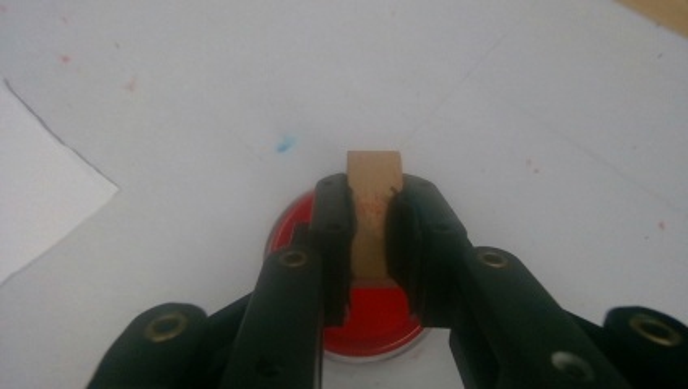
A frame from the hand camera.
So is point 341,187 further from the camera than 20 centimeters, would you say? No.
Work out how far the small wooden block seen at 374,213 is from the camera's viewpoint. Report lengths in centimetres. Digits only. 10
Is point 325,156 nearer to the camera than point 193,18, or the other way round? point 325,156
Depth estimate for point 619,274, please. Report lengths in centimetres. Digits only. 17
Does point 352,185 lie beyond 24 centimeters of the camera? No.
How far into the scene is point 346,183, counting from the camera? Report lengths in centimetres. Digits only. 11
Point 161,248: more than 7.6 centimeters from the lens or not? Yes.
I'm wondering how far point 161,248 is from the small wooden block seen at 374,213. Report lengths in centimetres. Digits only. 11
